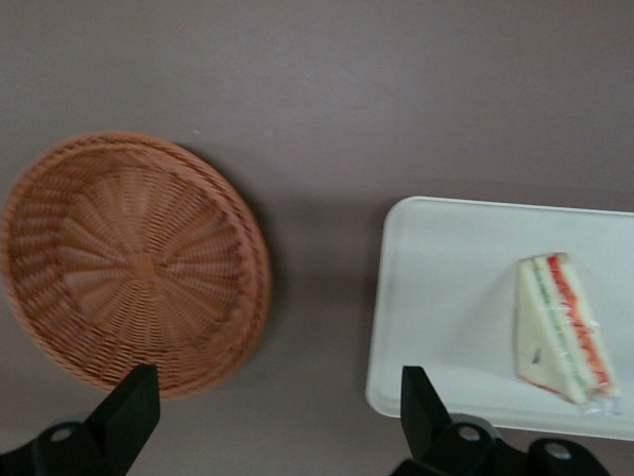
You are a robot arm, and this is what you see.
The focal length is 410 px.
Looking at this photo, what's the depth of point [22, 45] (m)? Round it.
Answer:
0.43
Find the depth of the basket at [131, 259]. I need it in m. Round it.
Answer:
0.46
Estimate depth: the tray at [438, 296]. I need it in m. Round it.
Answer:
0.46
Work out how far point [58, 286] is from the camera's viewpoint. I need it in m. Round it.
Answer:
0.47
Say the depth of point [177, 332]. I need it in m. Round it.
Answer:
0.48
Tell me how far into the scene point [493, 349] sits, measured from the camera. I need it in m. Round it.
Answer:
0.47
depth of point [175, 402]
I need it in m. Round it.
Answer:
0.52
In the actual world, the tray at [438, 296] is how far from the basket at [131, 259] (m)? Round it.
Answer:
0.35
